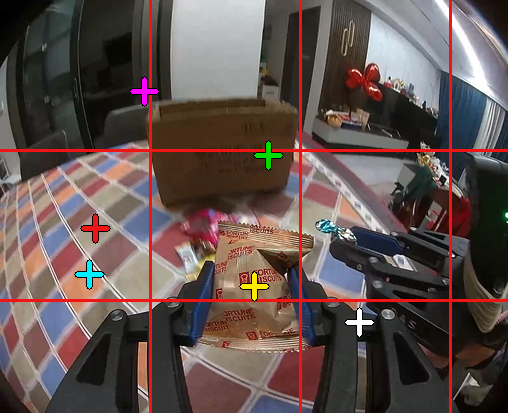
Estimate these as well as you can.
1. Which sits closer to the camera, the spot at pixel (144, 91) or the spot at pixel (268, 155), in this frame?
The spot at pixel (268, 155)
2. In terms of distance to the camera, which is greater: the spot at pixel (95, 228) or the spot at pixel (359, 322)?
The spot at pixel (95, 228)
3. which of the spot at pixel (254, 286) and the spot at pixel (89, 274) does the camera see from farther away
The spot at pixel (89, 274)
